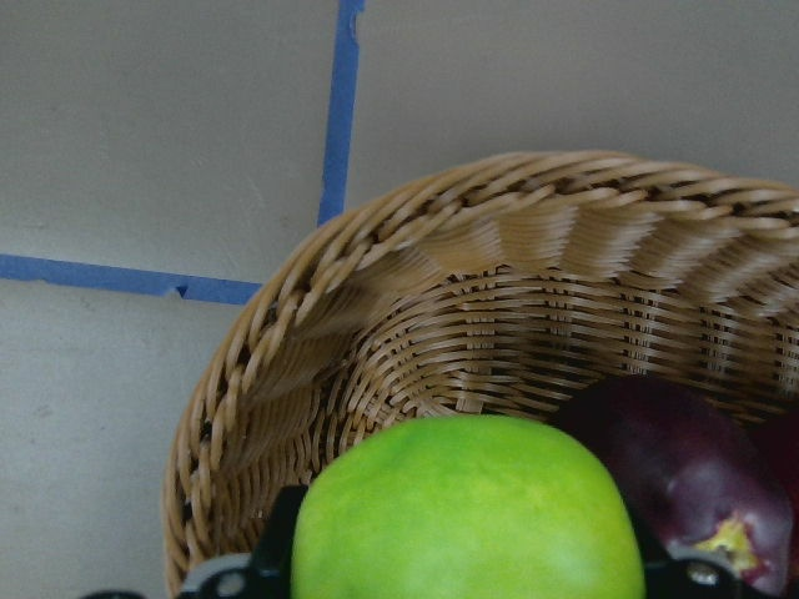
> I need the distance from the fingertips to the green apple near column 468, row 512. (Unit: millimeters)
The distance separating the green apple near column 468, row 512 from the fingertips is 37 mm.
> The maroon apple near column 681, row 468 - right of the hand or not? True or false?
true
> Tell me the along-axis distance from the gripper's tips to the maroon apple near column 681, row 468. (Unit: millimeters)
In the gripper's forward direction, the gap from the tips to the maroon apple near column 681, row 468 measures 13 mm.
